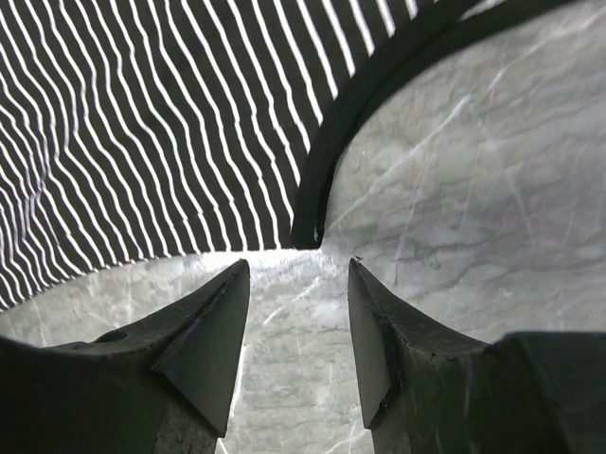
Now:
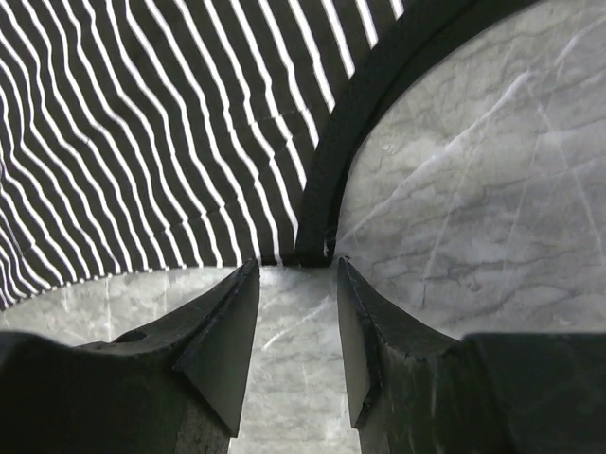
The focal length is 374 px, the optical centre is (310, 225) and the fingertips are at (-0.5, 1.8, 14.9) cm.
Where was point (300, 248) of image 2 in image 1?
[295, 234]
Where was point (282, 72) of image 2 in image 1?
[282, 93]
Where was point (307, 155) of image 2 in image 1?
[301, 159]
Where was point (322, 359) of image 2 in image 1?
[313, 332]
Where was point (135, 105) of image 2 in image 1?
[162, 118]
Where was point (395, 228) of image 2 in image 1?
[372, 218]
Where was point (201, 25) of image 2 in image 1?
[218, 55]
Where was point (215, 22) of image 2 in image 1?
[229, 54]
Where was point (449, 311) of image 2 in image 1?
[416, 287]
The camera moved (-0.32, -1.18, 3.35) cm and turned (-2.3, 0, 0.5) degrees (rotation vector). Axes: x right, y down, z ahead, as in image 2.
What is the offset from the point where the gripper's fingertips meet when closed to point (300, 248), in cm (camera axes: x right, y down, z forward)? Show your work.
Match in image 1: (295, 234)
Lens distortion: small
With the camera's turn undone = (295, 234) rotated by (2.3, 0, -0.5) degrees = (295, 219)
Disparity in y = 219 - 248 = -29 px
Pixels from centre = 219 - 225 = -6 px
Depth = (focal length · move down - pixels from centre · move ahead) / disparity = (374 · (-1.18) - (-6) · 3.35) / (-29) = (-441.32 - (-20.1)) / (-29) = -421.22 / (-29) = 14.5 cm
Right of the camera = (x - centre x) · depth / focal length = (300 - 310) · 14.5 / 374 = -0.4 cm
Down from the camera = (y - centre y) · depth / focal length = (248 - 225) · 14.5 / 374 = 0.9 cm
From the fingertips = (right, down, depth) - fingertips = (-0.4, 0.9, 14.5) - (-0.5, 1.8, 14.9) = (0.1, -0.9, -0.4) cm
Between the fingers? yes
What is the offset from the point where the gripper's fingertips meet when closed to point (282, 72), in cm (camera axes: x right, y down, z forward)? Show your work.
Match in image 1: (282, 93)
Lens distortion: small
With the camera's turn undone = (282, 93) rotated by (2.3, 0, -0.5) degrees = (280, 76)
Disparity in y = 76 - 72 = 4 px, too small to triangulate
Depth by eye ≈ 13.2 cm
Right of the camera = (x - centre x) · depth / focal length = (282 - 310) · 13.2 / 374 = -1.0 cm
Down from the camera = (y - centre y) · depth / focal length = (72 - 225) · 13.2 / 374 = -5.4 cm
From the fingertips = (right, down, depth) - fingertips = (-1.0, -5.4, 13.2) - (-0.5, 1.8, 14.9) = (-0.5, -7.2, -1.7) cm
Between the fingers? no
